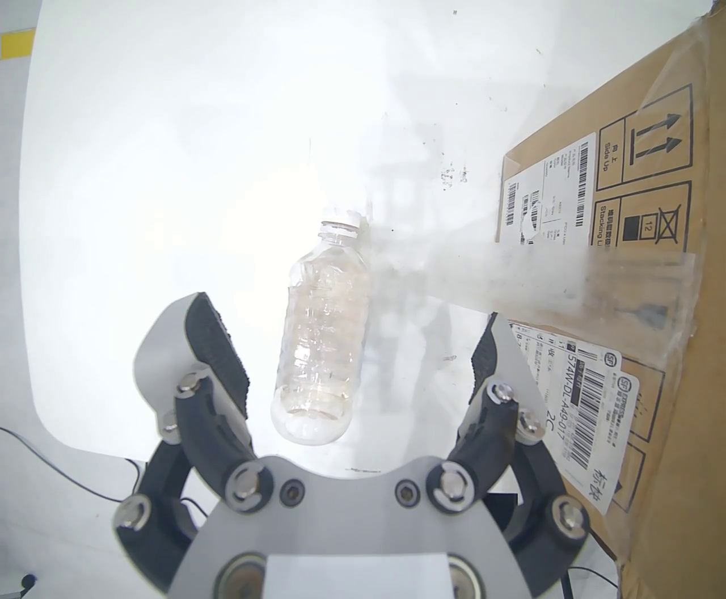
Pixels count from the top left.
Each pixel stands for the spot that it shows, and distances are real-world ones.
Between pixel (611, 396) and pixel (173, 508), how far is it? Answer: 18.3 centimeters
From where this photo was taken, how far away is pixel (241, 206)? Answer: 23.5 centimeters
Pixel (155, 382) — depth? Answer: 7.9 centimeters
